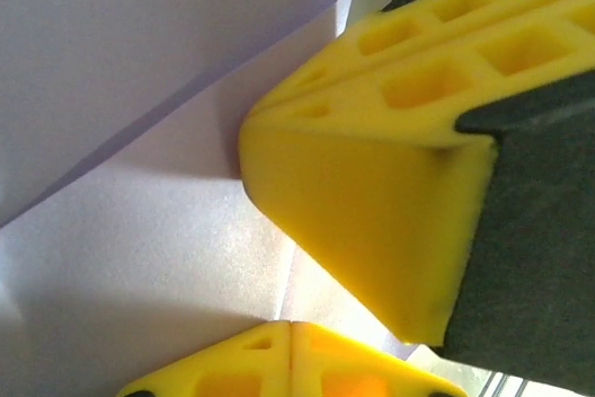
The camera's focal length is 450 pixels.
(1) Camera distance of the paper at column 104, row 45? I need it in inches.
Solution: 2.3
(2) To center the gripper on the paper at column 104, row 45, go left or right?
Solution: left
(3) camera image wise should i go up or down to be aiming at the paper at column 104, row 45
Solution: up
